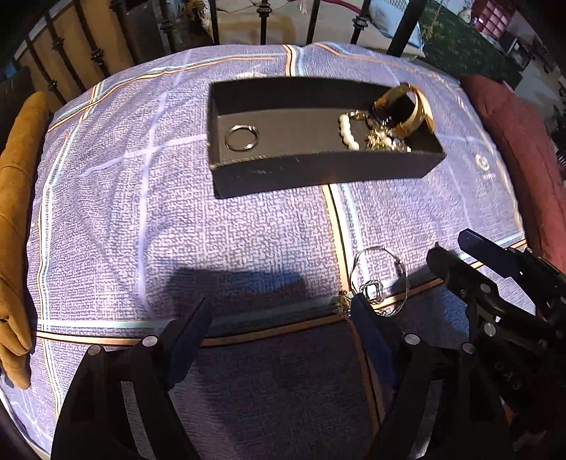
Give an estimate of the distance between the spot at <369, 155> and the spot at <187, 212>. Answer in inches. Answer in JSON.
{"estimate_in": 5.4}
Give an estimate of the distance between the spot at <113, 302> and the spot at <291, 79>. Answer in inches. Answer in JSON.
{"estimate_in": 9.2}
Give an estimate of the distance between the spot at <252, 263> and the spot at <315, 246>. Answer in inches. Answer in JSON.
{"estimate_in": 1.8}
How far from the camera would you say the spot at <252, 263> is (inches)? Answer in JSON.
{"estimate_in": 5.8}
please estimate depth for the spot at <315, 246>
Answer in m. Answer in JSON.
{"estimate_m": 0.156}
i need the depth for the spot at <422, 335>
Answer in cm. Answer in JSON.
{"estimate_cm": 13.7}
